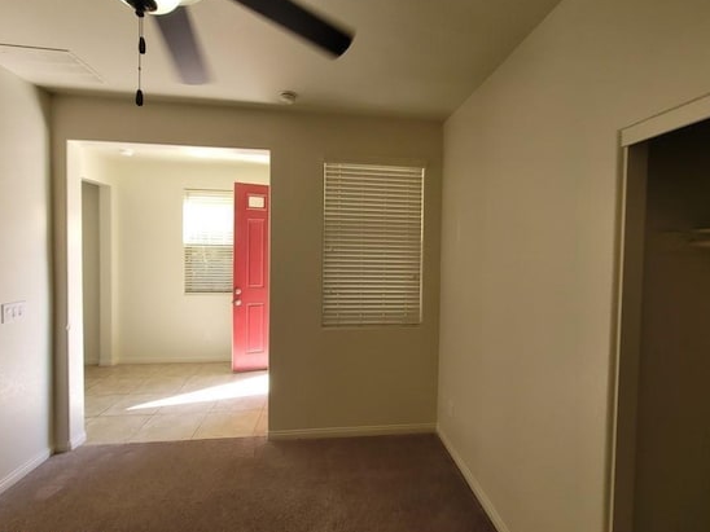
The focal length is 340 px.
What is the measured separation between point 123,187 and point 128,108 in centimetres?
219

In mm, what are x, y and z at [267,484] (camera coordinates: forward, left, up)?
(2194, 547, -1386)

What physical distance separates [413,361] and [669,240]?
6.45 ft

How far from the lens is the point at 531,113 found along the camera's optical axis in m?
1.57

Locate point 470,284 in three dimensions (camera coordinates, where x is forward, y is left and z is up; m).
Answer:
(2.20, -0.77, -0.12)

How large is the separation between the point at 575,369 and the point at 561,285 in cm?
33

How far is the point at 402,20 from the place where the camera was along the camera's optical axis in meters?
1.51

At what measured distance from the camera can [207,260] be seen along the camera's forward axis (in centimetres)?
455

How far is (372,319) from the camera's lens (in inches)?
109

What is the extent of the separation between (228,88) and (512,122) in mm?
1768

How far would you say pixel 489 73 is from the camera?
1.93m

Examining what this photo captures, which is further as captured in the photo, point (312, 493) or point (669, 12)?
point (312, 493)

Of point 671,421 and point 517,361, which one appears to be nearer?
point 671,421

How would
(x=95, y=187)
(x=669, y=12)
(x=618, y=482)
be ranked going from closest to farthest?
(x=669, y=12), (x=618, y=482), (x=95, y=187)

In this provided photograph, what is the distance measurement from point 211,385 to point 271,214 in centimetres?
229

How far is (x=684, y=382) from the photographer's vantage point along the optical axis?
1.16 meters

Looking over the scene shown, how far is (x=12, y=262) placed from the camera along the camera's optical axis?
216cm

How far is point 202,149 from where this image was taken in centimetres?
259

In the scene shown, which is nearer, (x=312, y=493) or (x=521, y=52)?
(x=521, y=52)

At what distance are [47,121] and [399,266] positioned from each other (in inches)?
106

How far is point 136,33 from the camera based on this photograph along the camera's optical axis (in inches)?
65.9

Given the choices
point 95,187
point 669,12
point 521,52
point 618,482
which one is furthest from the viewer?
point 95,187

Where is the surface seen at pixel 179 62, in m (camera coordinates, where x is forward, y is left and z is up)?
(1.76, 0.90, 1.04)
